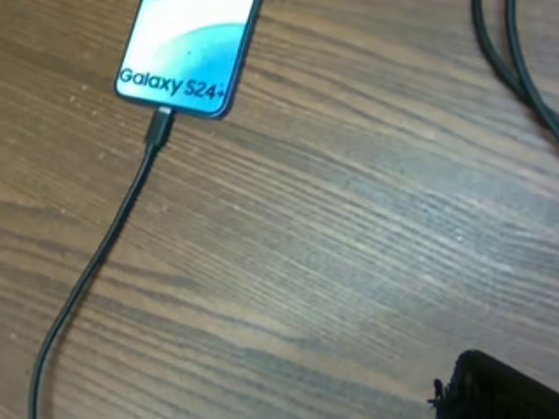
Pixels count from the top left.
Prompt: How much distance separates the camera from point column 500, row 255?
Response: 29.1 cm.

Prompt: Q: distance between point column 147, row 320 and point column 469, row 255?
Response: 17.1 cm.

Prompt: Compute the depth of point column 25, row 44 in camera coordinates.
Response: 36.1 cm.

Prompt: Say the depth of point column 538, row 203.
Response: 29.1 cm.

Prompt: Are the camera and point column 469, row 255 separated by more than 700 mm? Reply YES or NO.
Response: NO.

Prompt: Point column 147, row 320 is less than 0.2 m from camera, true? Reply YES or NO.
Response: NO.

